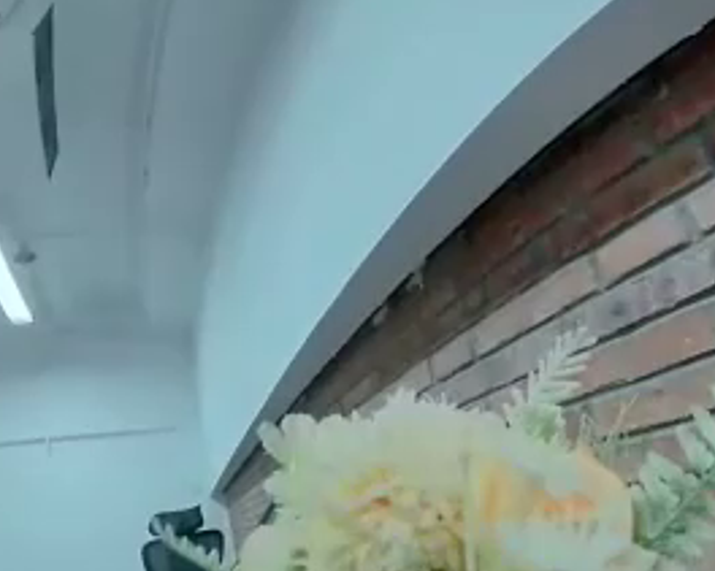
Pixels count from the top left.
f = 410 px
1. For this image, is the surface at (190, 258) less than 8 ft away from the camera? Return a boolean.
False
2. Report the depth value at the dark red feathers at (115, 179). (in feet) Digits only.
Not visible.
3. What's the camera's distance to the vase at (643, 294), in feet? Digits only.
Not visible.
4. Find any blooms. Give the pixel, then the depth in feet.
(453, 512), 0.3 ft
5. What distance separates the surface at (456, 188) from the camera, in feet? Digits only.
1.9
